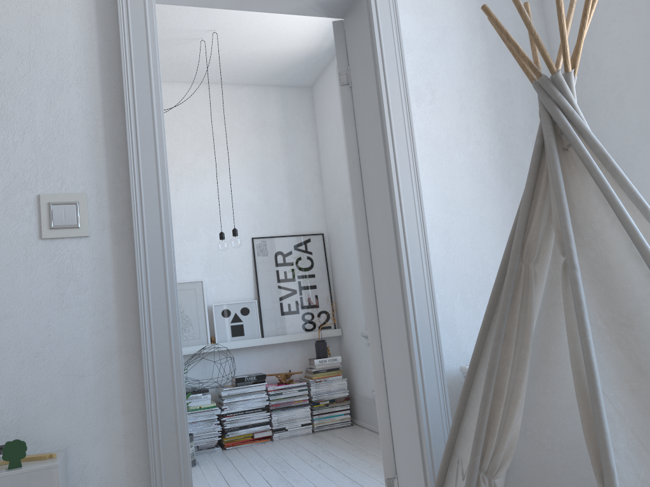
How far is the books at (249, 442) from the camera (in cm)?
424.1
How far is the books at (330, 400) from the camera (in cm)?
449.0
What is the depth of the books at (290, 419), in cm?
439.5
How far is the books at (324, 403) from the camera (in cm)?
448.5
